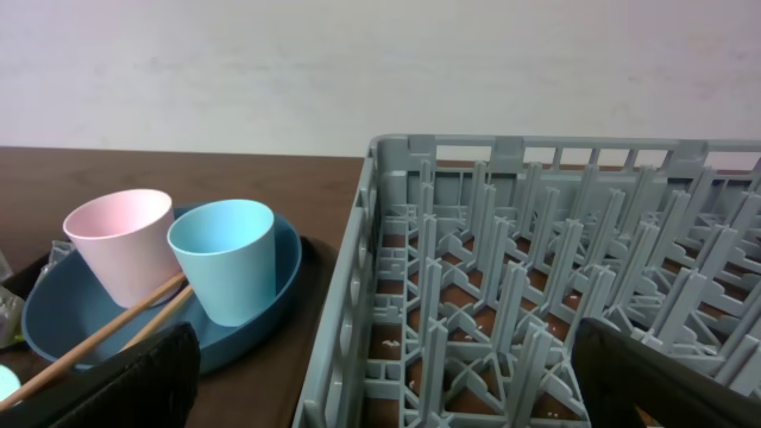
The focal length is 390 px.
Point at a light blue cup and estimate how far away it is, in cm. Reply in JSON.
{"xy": [220, 237], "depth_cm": 31.6}
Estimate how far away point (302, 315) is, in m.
0.33
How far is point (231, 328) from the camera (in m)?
0.30
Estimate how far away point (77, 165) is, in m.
0.61
